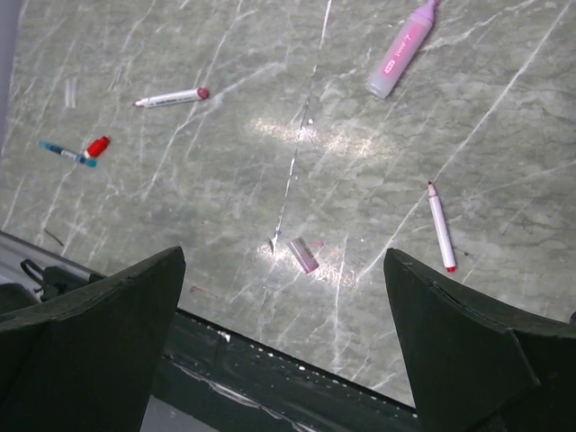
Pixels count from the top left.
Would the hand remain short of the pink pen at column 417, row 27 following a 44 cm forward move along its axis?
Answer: No.
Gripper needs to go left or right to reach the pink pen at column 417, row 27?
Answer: The answer is right.
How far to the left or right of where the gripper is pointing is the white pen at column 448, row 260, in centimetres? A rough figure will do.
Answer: That's 15 cm to the right.
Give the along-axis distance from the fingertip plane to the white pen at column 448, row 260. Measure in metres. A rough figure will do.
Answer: About 0.09 m.
